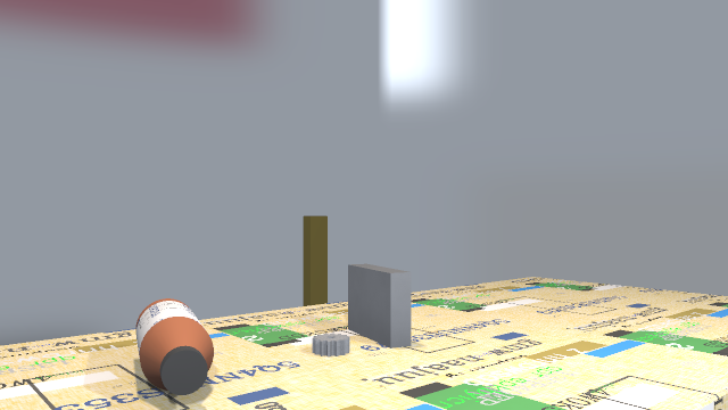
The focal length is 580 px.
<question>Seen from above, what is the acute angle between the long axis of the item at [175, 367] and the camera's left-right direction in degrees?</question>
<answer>around 67 degrees</answer>
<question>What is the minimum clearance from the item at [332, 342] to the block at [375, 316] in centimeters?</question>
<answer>around 4.1 cm</answer>
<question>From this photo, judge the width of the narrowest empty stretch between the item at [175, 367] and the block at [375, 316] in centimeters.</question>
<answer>around 17.5 cm</answer>
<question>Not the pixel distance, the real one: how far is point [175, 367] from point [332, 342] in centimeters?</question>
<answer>around 18.1 cm</answer>
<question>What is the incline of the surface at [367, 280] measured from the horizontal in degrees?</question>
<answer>around 90 degrees</answer>
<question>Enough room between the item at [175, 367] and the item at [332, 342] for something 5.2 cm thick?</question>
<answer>yes</answer>
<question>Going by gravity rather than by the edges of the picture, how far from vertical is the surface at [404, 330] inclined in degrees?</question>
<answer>around 0 degrees</answer>
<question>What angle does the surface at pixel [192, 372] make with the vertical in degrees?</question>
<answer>around 0 degrees</answer>
